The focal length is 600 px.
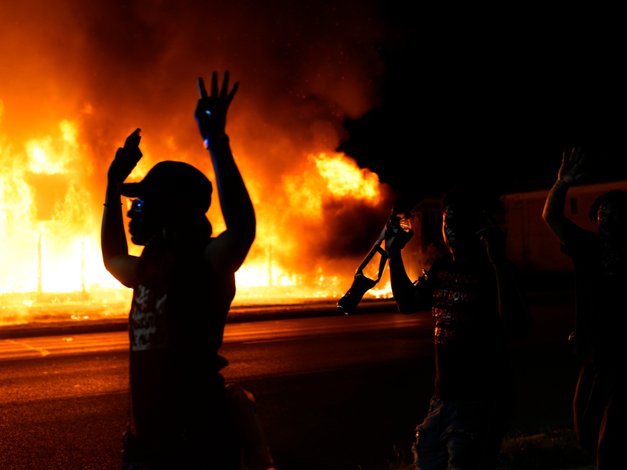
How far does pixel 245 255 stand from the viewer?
191 centimetres

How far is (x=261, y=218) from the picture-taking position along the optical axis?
27.1 m

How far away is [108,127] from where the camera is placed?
82.1 ft

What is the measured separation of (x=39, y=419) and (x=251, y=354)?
4.21m

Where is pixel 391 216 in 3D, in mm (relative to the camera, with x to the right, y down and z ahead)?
(391, -91, 2984)

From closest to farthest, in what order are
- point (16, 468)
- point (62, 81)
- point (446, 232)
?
point (446, 232)
point (16, 468)
point (62, 81)

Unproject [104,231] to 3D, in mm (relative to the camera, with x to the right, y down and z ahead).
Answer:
(-796, -14, 2269)

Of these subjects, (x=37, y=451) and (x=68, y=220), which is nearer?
(x=37, y=451)

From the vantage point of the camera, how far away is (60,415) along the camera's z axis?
594cm

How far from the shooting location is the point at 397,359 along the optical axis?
30.0 ft

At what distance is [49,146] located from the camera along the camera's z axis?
2462 cm

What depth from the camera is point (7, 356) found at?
387 inches

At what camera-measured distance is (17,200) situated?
24796 millimetres

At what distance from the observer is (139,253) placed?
23699 millimetres

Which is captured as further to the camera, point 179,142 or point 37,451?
point 179,142

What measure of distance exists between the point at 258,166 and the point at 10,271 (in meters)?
12.1

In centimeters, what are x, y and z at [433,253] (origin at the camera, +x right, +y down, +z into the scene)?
(685, 108, 3419)

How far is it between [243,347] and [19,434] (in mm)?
5365

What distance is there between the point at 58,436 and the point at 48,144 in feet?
71.9

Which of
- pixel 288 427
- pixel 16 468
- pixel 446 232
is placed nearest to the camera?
pixel 446 232

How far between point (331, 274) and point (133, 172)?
10.8 metres

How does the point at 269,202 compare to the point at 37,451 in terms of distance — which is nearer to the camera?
the point at 37,451

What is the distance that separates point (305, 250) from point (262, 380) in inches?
828
